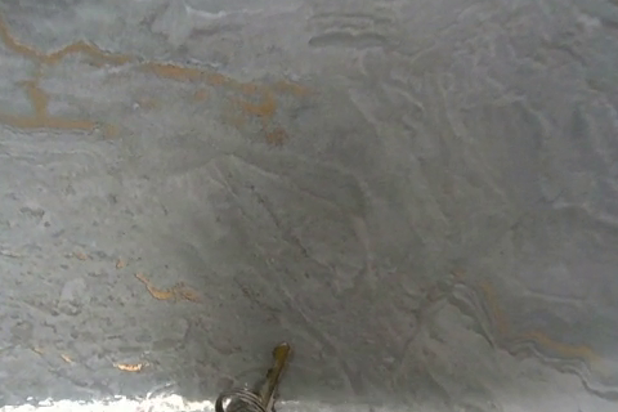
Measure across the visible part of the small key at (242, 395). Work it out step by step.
Real span ≈ 1.3 cm
Endpoints: (223, 392), (274, 400)
Apparent span = √((274 - 223)² + (400 - 392)²) = 52 px
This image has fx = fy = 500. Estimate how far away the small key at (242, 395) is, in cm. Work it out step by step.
Depth = focal length · real span / apparent span = 500 · 1.3 / 52 = 12.5 cm
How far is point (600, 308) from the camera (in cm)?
12.4
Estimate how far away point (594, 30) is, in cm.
11.3
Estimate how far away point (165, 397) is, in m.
0.126
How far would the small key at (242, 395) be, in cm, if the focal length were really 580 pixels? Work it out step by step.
Depth = focal length · real span / apparent span = 580 · 1.3 / 52 = 14.5 cm
